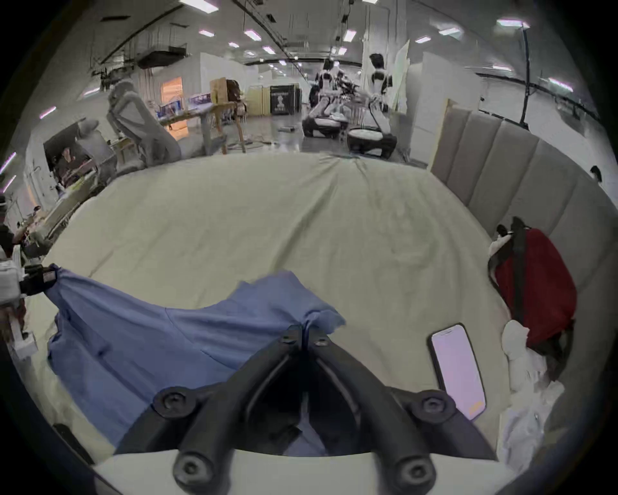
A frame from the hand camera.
Compared with pixel column 402, row 161, pixel column 344, row 126 is farther from the lens by 62 cm.
Pixel column 420, row 132 appears at a camera distance of 192 cm.
The camera depth at pixel column 224, row 96 is 115 cm.
The distance from the camera to pixel column 383, row 373 is 18 cm.
Measured from the camera, pixel column 315, row 165 is 61 cm away.
The distance from pixel column 315, row 165 to pixel column 420, row 132 is 241 cm.
From the lens, pixel column 323, row 127 is about 272 cm away.
The estimated distance from pixel column 323, row 127 to pixel column 344, row 126 is 49 cm.
